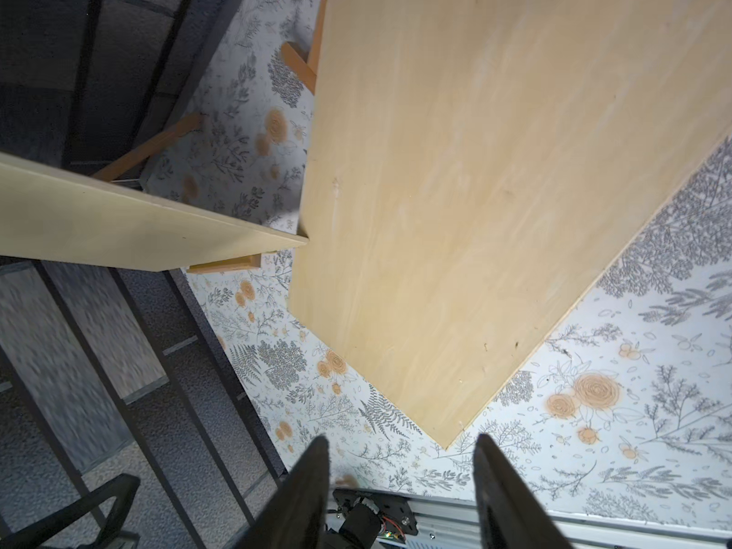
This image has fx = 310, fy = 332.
Less than 70cm from the camera: is that where the point at (460, 463) is? (Y/N)
Y
Please report the distance between the lens and the point at (186, 516). [centimetres]
It's 66.7cm away.
Could you estimate how far the point at (160, 40) is from the camera in centimetres?
Approximately 46.6cm.
How much distance separates the camera from the point at (287, 210) in centimetres?
Estimated at 47.8cm.
